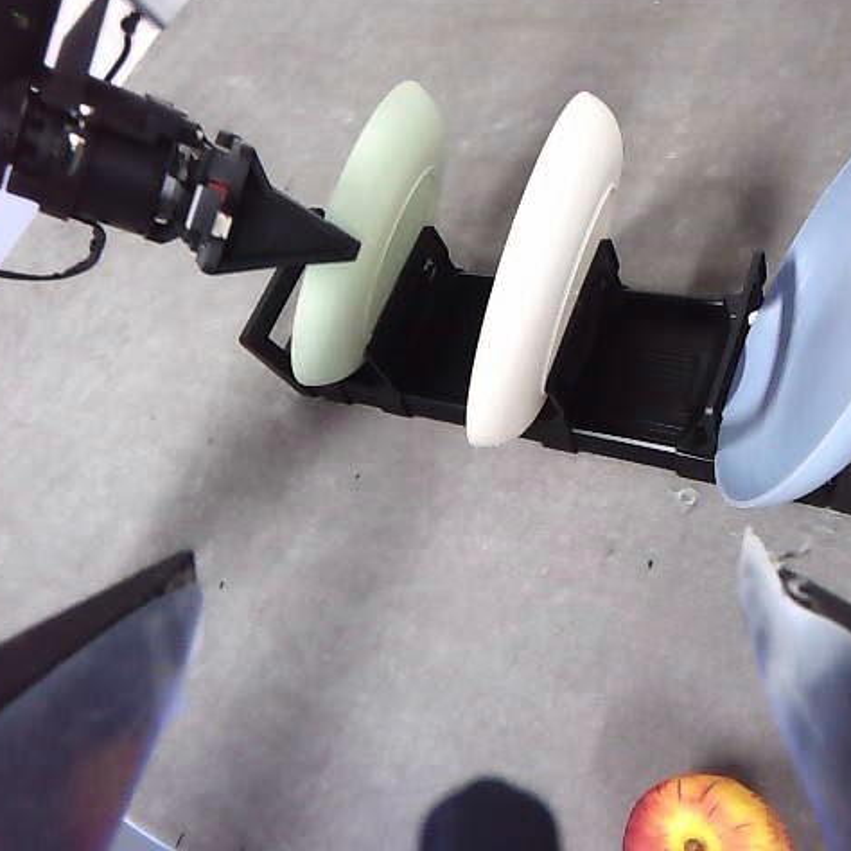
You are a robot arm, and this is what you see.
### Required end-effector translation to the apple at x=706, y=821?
Right 0.097 m; down 0.210 m; forward 0.142 m

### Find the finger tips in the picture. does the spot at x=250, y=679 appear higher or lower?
Lower

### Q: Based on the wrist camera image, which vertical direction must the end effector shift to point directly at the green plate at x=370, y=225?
Up

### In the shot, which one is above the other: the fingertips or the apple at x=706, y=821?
The fingertips

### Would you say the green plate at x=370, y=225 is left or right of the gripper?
Left

